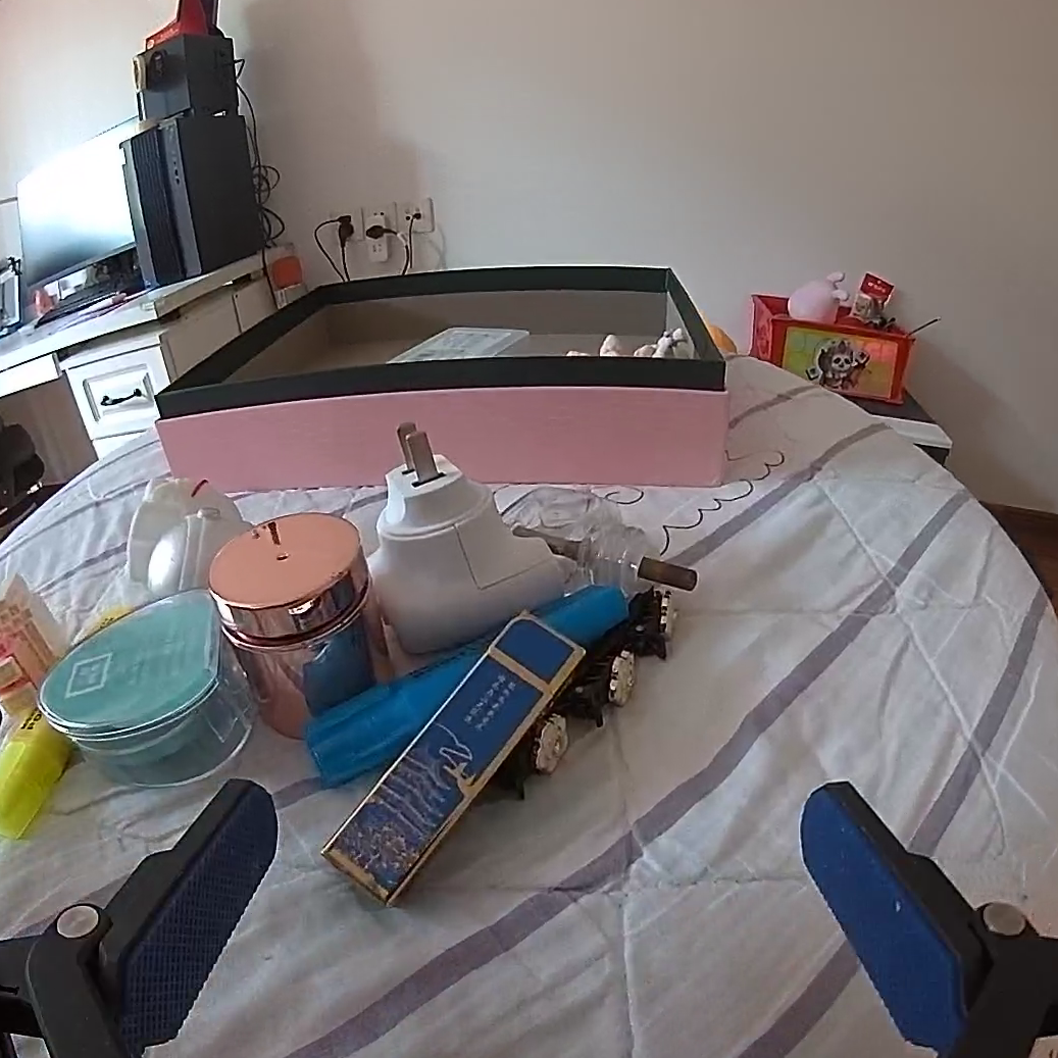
To bring the blue carton at (520, 673) to the red toy crate at (843, 355), should the robot move it toward the left or the right side of the image? right
Is the measured width of the blue carton at (520, 673) below 30 millimeters? Answer yes or no. yes
Measured from the camera, is the blue carton at (520, 673) farther or closer than the red toy crate at (843, 355)? closer
Is the red toy crate at (843, 355) located up or down from the blue carton at (520, 673), as seen in the picture? up
